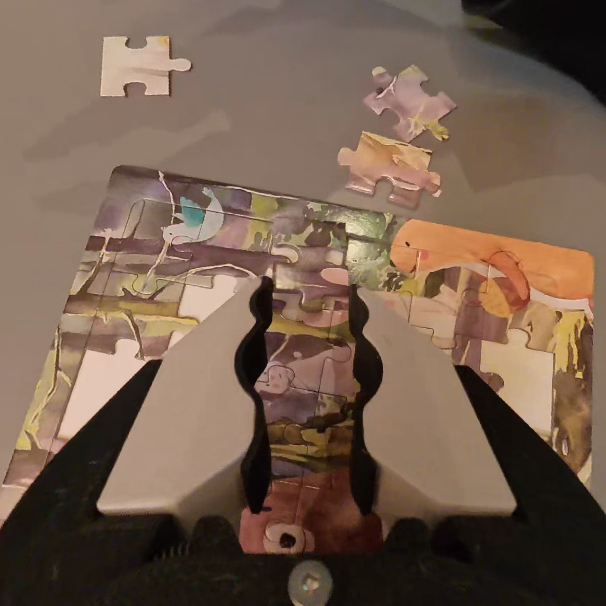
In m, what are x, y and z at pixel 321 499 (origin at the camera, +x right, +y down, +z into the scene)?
(0.007, 0.073, 0.137)

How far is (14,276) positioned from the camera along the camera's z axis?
16.3cm

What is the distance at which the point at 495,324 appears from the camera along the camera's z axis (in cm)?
15.8

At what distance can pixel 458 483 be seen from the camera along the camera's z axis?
2.53 inches

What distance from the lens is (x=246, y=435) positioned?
0.074 m

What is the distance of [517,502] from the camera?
0.061 meters

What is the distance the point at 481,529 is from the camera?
0.188 feet

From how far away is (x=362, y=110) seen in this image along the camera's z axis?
0.615 ft

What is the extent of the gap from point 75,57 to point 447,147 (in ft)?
0.597

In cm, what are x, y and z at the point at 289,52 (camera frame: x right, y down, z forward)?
(-0.6, -12.2, 19.7)

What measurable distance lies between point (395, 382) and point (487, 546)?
0.038 m

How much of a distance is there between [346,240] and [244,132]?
2.79 inches

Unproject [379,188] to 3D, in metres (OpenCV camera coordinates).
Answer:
(0.035, -0.052, 0.176)

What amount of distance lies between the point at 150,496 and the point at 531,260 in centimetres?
17.1

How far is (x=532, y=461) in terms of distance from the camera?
0.068 meters

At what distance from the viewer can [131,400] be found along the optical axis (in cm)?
8.4

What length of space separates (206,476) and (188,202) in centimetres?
13.4
